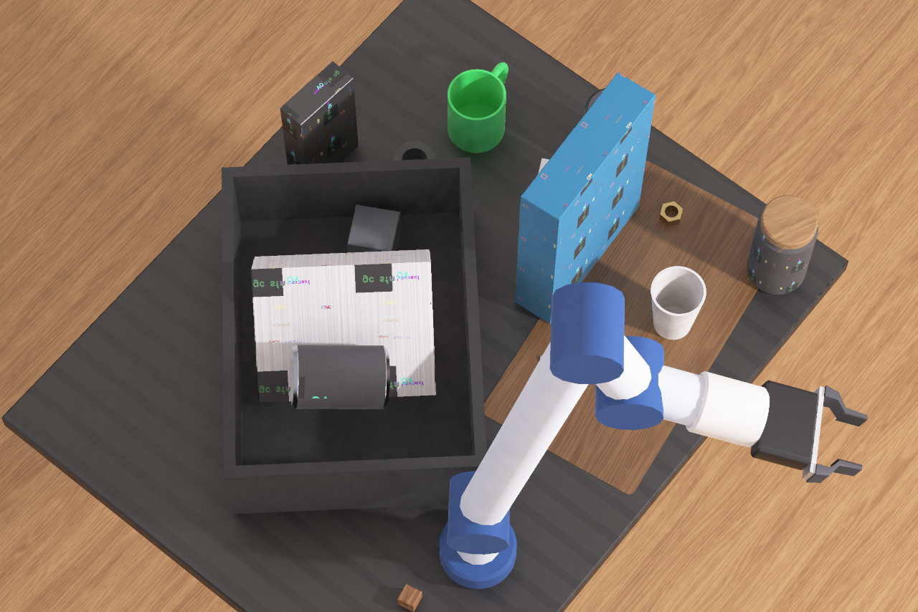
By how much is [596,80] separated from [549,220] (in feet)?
4.56

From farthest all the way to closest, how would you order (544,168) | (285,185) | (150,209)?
(150,209) > (285,185) > (544,168)

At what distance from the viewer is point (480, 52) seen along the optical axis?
10.286 ft

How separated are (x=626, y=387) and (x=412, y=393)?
21.05 inches

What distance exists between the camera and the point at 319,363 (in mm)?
2778

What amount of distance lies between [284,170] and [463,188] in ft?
0.71

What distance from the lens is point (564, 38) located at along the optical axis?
162.36 inches

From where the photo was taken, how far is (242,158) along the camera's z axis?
4.02 meters

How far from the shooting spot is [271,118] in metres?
4.06

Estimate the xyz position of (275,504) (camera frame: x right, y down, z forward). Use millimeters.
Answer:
(-215, 233, 2844)

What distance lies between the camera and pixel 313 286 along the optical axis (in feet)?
9.29

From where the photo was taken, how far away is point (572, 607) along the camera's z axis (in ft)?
12.12

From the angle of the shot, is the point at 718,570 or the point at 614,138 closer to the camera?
the point at 614,138

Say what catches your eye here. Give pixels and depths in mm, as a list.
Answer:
- jar (782,244): 2867 mm

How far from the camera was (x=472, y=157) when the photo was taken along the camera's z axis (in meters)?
3.07

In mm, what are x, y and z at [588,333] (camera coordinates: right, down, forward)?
(119, 25, 2237)

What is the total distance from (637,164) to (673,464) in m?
0.36
